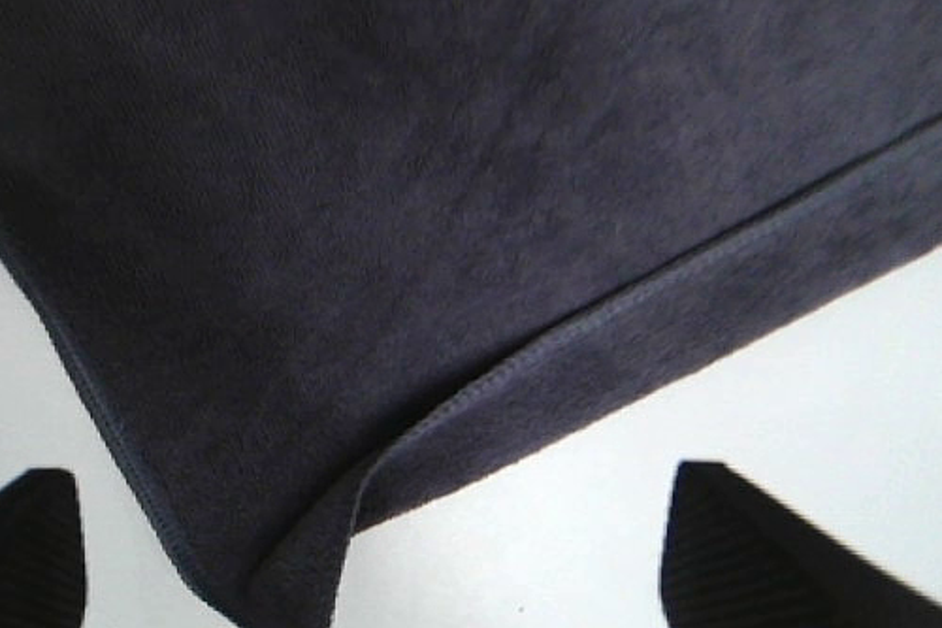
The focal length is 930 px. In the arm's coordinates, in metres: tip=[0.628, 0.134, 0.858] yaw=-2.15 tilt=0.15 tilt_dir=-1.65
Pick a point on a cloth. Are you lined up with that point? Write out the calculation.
Cloth: pixel (396, 215)
Spot straight below the gripper: (303, 273)
Error right in the image ≈ 0.023 m
Error up in the image ≈ 0.015 m
Image right, in the arm's axes = (cos(yaw), sin(yaw)) = (cos(-2.15), sin(-2.15)) = (-0.547, -0.837)
Image up, in the arm's axes = (-sin(yaw), cos(yaw)) = (0.837, -0.547)
Move = error right · image right + error up · image up = 0.023 · (-0.547, -0.837) + 0.015 · (0.837, -0.547) = (0.000, -0.027) m
New position = tip + move = (0.628, 0.134) + (0.000, -0.027) = (0.628, 0.107) m
Distance to move = √(0.000² + (-0.027)²) = 0.027 m
Lined up (within 0.02 m)? 0.027 ≥ 0.02, so no
